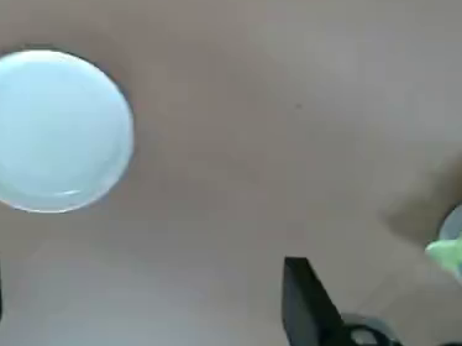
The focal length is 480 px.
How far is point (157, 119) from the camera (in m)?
0.55
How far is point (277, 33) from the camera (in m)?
0.53
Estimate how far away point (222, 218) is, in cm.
59.2
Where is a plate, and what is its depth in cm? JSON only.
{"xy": [42, 122], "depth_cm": 52.6}
